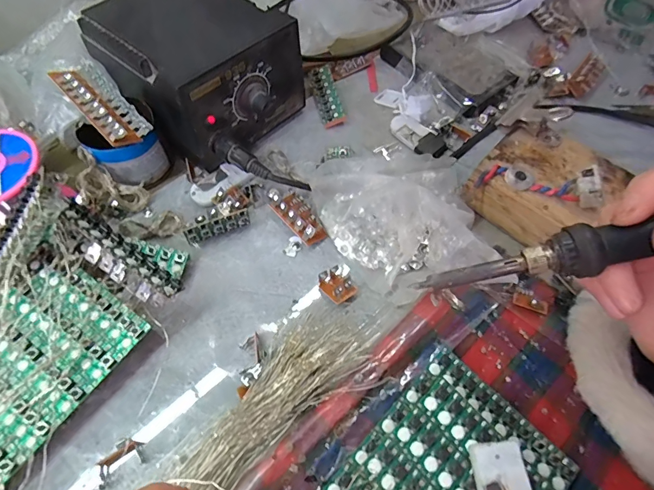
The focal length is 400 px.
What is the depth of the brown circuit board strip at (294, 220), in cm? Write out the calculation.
Opposite edges: (272, 189), (320, 242)
Real span ≈ 5.4 cm
Span in pixels = √((320 - 272)² + (242 - 189)²) = 72 px
Depth = focal length × real span / span in pixels = 400 × 5.4 / 72 = 30.0 cm
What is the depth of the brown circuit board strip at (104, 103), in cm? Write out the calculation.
Opposite edges: (66, 68), (139, 142)
Real span ≈ 7.7 cm
Span in pixels = √((139 - 66)² + (142 - 68)²) = 104 px
Depth = focal length × real span / span in pixels = 400 × 7.7 / 104 = 29.6 cm
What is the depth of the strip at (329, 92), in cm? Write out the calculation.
Opposite edges: (316, 68), (335, 126)
Real span ≈ 5.7 cm
Span in pixels = √((335 - 316)² + (126 - 68)²) = 61 px
Depth = focal length × real span / span in pixels = 400 × 5.7 / 61 = 37.4 cm
